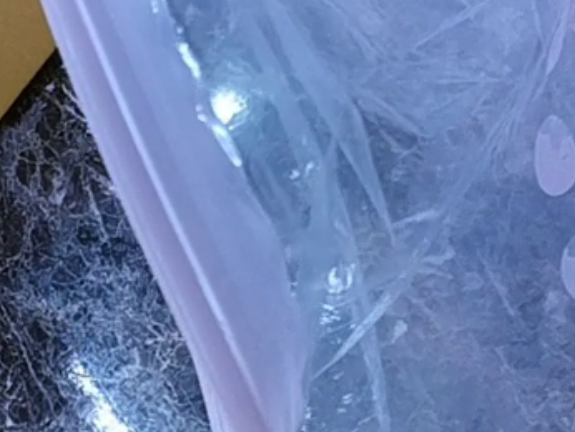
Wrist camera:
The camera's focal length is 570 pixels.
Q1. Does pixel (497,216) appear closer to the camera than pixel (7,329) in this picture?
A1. yep

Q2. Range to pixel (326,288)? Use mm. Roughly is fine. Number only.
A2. 233

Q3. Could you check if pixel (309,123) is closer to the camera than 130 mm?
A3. nope

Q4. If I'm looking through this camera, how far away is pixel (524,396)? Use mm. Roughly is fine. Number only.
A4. 211

